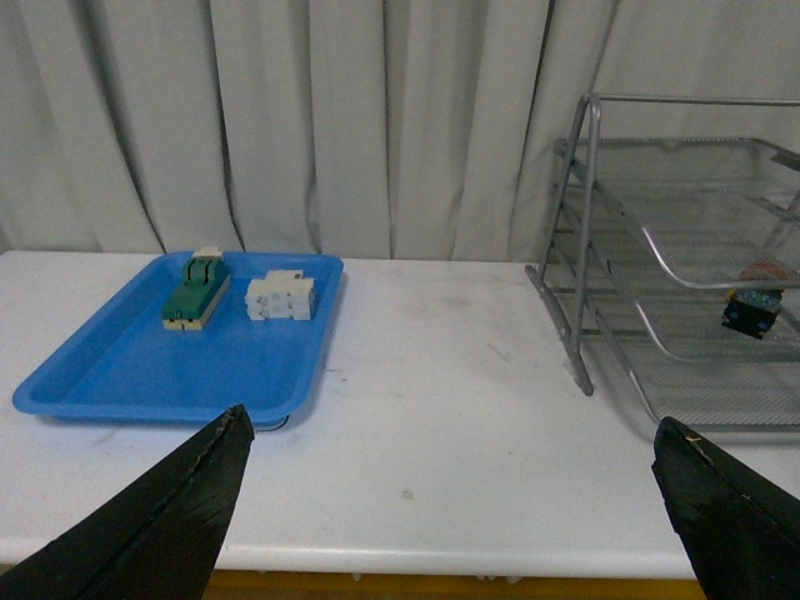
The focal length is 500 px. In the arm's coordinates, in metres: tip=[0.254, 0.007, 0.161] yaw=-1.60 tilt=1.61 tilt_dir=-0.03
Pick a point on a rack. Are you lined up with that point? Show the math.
Rack: at (623, 206)
Going straight down, the gripper lands: below the image
Gap right in the image ~ 0.182 m
Gap up in the image ~ 0.332 m
Image right, in the arm's axes = (cos(yaw), sin(yaw)) = (cos(-1.60), sin(-1.60)) = (-0.029, -1.000)
Image up, in the arm's axes = (-sin(yaw), cos(yaw)) = (1.000, -0.029)
Move = gap right * image right + gap up * image up = 0.182 * (-0.029, -1.000) + 0.332 * (1.000, -0.029) = (0.327, -0.192) m
Target = tip + move = (0.254, 0.007) + (0.327, -0.192) = (0.581, -0.185) m
Distance to move = sqrt(0.327**2 + (-0.192)**2) = 0.379 m
Lined up (within 0.02 m)? 0.379 >= 0.02, so no
